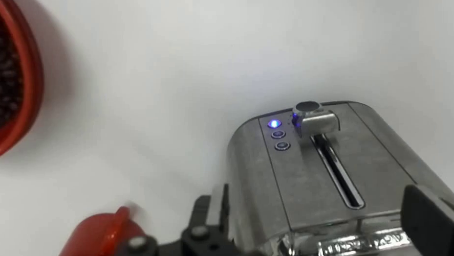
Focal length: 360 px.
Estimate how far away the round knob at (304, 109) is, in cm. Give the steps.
Real size ≈ 2.3 cm
Edge pixels: (292, 117), (317, 102)
Apparent size = √((317 - 292)² + (117 - 102)²) = 29 px
Depth = focal length × real size / apparent size = 360 × 2.3 / 29 = 28.6 cm
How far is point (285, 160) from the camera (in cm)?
25.1
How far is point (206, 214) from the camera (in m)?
0.133
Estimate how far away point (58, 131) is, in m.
0.335
